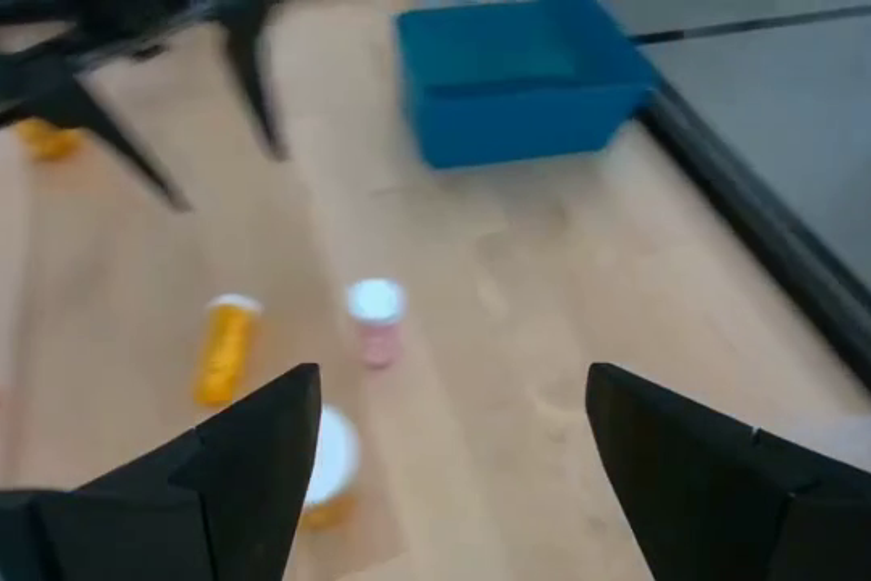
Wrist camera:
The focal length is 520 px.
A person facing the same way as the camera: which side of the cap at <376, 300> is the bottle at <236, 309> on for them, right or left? left
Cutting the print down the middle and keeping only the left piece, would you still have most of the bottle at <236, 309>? yes
